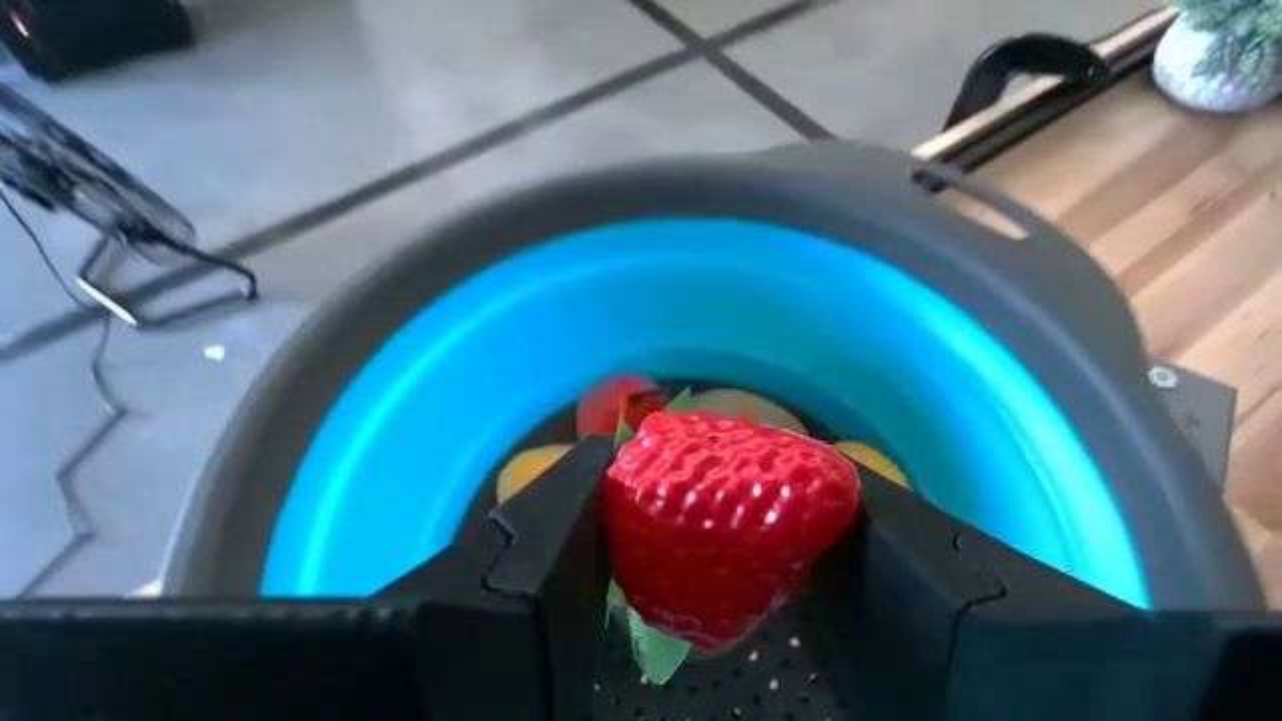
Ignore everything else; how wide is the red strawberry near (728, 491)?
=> 3.0 cm
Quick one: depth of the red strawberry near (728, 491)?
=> 8.0 cm
